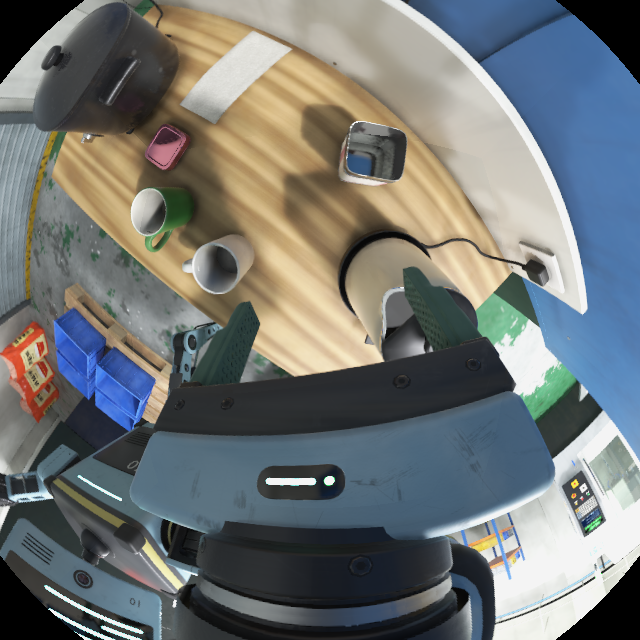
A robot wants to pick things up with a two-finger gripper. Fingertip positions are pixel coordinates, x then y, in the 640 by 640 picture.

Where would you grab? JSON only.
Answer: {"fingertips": [[158, 184], [161, 236]]}

